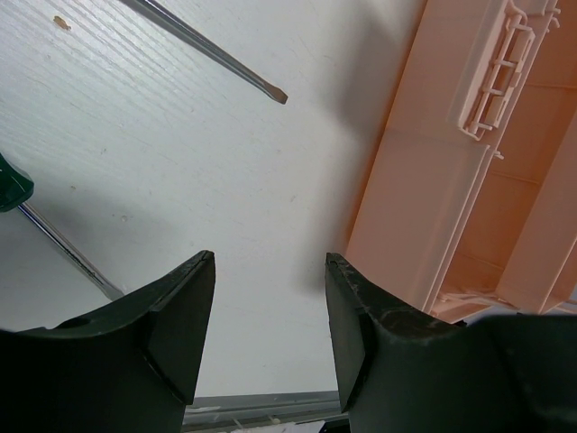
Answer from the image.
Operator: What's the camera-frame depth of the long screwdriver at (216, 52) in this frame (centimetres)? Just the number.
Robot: 21.4
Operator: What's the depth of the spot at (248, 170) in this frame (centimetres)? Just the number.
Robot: 26.6
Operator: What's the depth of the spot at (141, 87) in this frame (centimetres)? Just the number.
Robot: 19.4
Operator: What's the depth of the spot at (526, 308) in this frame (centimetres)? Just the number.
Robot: 35.1
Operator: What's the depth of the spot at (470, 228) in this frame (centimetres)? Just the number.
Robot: 44.4
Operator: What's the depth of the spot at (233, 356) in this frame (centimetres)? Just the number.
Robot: 33.9
